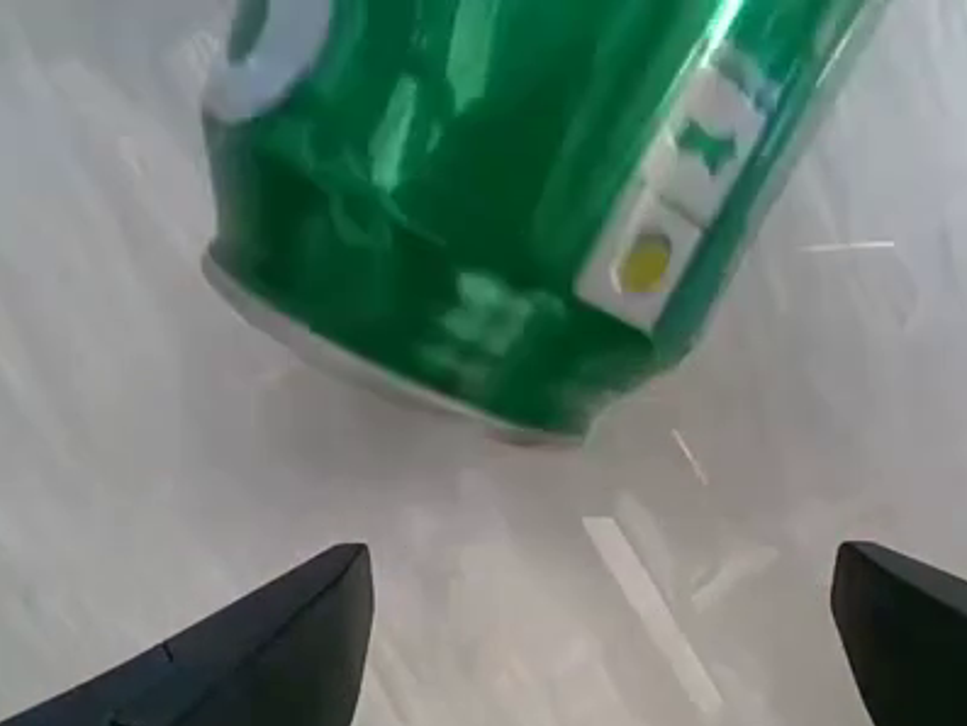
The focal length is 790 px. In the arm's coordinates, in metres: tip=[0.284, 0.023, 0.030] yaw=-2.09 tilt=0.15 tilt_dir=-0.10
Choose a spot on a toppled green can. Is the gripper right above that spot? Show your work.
Toppled green can: at (524, 196)
Where the gripper would land: (605, 495)
Error right in the picture ≈ -0.010 m
Error up in the picture ≈ 0.048 m
Picture right, in the arm's axes = (cos(yaw), sin(yaw)) = (cos(-2.09), sin(-2.09)) = (-0.496, -0.868)
Picture up, in the arm's axes = (-sin(yaw), cos(yaw)) = (0.868, -0.496)
Move = error right × picture right + error up × picture up = -0.010 × (-0.496, -0.868) + 0.048 × (0.868, -0.496) = (0.047, -0.015) m
Goal = tip + move = (0.284, 0.023) + (0.047, -0.015) = (0.331, 0.008) m
Length of the move = √(0.047² + (-0.015)²) = 0.049 m
Lined up (within 0.02 m)? 0.049 ≥ 0.02, so no
